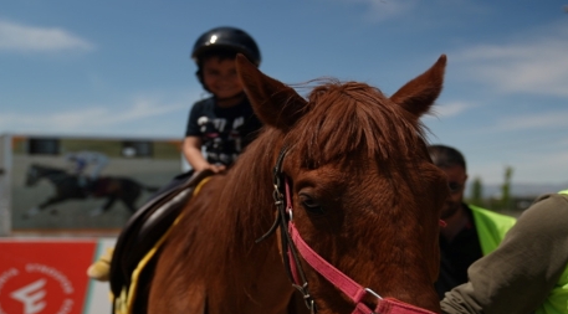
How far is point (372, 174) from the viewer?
1480 mm

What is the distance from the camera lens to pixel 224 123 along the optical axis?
336 cm

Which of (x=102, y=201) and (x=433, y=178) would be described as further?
(x=102, y=201)

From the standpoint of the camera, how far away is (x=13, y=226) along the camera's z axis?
1362cm

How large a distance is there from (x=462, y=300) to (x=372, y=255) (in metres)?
0.51

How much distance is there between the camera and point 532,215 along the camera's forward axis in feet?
5.73

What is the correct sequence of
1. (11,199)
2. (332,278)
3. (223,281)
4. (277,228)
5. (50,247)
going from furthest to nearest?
(11,199), (50,247), (223,281), (277,228), (332,278)

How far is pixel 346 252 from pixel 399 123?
1.44 ft

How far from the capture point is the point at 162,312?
7.96 ft

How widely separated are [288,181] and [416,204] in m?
0.45

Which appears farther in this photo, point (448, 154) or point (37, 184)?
point (37, 184)

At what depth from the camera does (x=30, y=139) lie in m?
14.0

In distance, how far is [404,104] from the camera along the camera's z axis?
192 centimetres

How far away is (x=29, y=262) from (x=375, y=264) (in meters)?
6.03

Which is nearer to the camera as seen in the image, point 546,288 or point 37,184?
point 546,288

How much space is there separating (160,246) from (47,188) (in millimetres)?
12530

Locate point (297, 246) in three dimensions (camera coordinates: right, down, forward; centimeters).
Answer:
(4, 27, 162)

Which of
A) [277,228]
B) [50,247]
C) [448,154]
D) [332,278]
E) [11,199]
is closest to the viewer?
[332,278]

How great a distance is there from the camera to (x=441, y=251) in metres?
2.78

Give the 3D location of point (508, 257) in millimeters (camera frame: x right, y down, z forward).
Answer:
(722, 324, 1712)

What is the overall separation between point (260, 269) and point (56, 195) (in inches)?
526

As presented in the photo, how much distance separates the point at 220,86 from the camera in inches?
136

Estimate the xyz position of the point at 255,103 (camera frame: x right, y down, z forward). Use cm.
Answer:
(-10, -19, 186)
